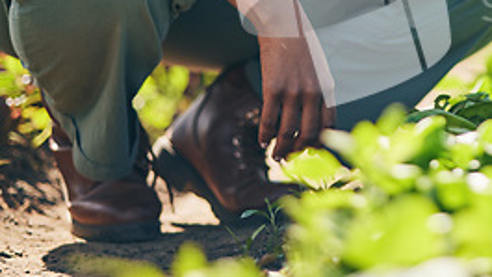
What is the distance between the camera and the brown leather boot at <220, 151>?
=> 1756 mm
